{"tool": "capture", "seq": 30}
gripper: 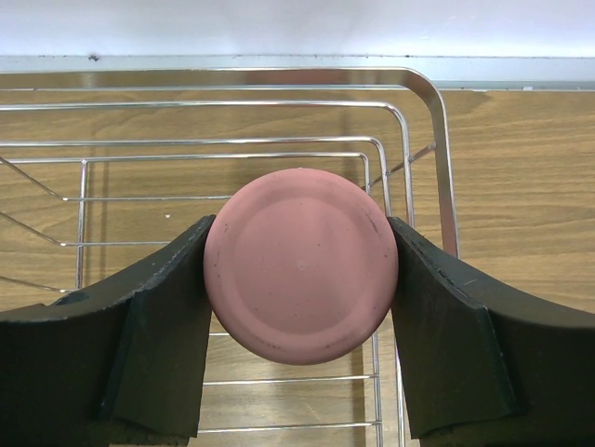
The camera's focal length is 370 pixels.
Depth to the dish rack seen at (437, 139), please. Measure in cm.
17.2 cm.
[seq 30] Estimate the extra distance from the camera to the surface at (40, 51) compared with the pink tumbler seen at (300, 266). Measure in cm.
17.3 cm.
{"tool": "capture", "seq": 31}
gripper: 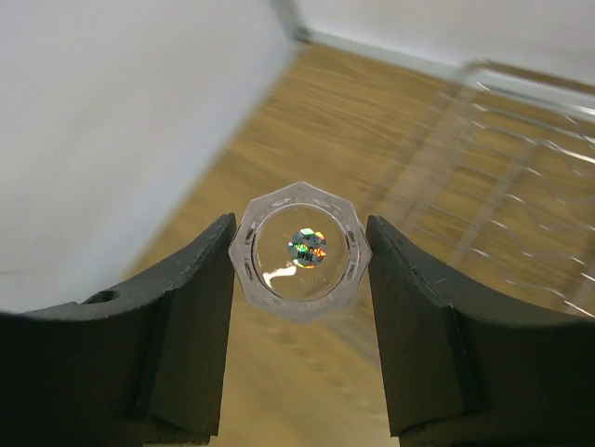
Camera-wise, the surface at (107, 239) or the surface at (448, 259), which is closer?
The surface at (448, 259).
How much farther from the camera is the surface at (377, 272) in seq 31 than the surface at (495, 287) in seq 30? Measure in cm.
4.5 cm.
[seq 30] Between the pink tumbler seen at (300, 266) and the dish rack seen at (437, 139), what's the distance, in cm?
10.5 cm.
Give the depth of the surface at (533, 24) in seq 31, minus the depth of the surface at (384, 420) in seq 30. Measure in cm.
9.7 cm.
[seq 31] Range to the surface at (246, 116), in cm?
64.1 cm.
